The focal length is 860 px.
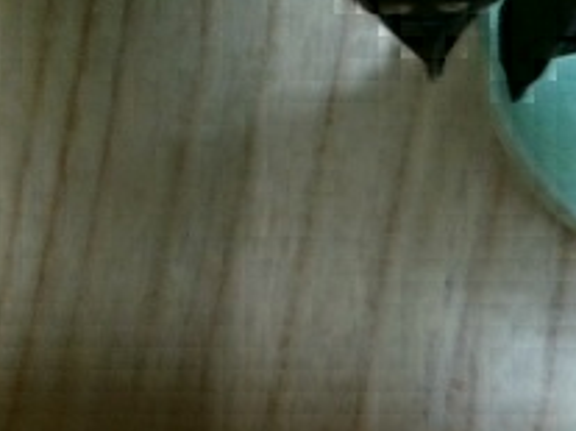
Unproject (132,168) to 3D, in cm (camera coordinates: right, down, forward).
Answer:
(-4.0, -1.2, 22.1)

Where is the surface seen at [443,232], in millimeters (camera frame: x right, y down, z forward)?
(38, 4, 210)

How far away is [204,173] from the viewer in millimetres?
219

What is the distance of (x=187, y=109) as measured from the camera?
221mm

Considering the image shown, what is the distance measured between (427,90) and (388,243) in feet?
0.129

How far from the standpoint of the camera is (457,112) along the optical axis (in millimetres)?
212

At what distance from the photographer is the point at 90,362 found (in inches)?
8.60

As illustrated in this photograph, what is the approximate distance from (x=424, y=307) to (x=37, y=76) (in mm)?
116

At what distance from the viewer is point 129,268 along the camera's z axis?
21.9 cm

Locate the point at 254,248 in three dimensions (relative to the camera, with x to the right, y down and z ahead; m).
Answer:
(-0.008, 0.008, 0.216)

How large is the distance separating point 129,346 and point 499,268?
94 mm

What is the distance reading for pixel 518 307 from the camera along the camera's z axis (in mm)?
206

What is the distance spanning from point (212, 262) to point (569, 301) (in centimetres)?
8.8

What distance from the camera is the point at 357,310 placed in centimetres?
21.2

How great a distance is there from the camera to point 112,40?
22.5 centimetres

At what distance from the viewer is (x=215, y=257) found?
217 mm

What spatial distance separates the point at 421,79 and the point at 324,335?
0.068m
